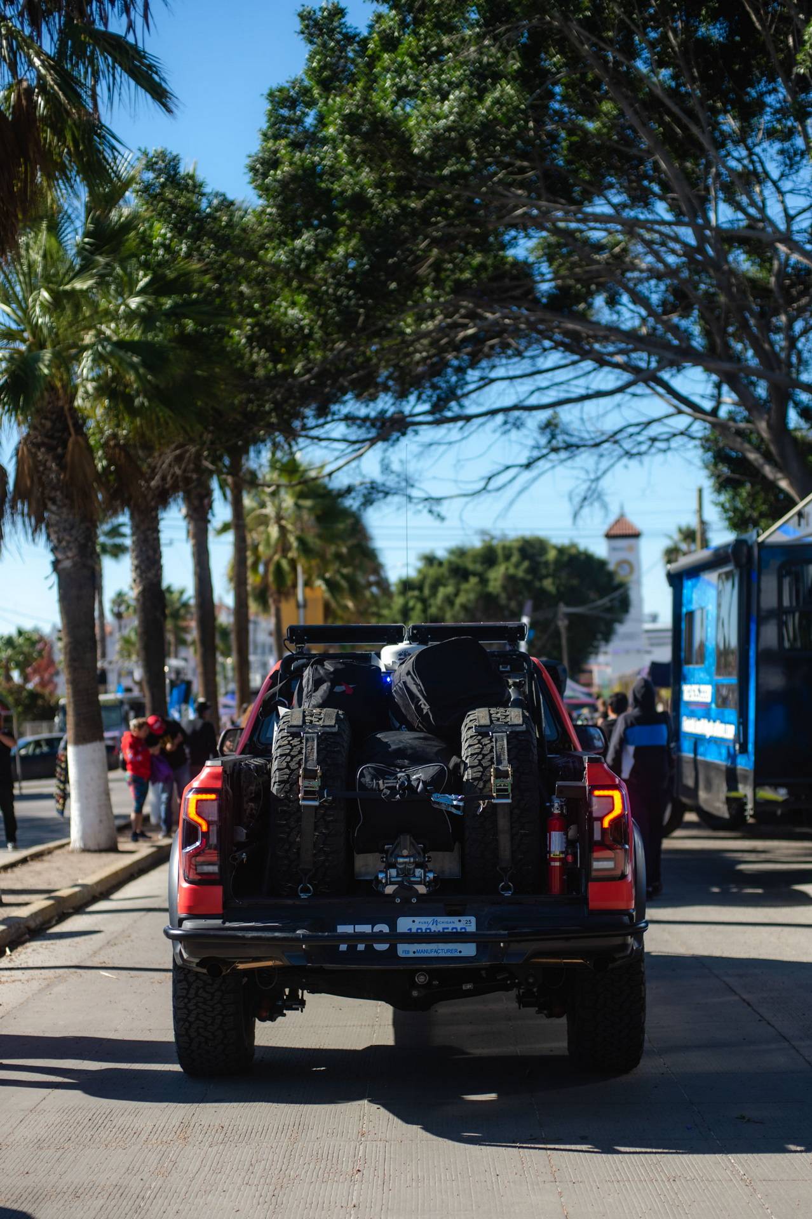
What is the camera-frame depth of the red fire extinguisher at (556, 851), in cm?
542.6
